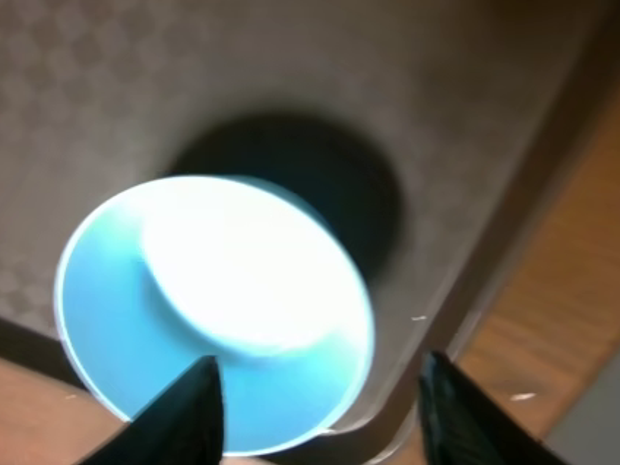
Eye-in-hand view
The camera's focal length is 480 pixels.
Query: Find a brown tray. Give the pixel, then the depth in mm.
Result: (142, 75), 195 millimeters
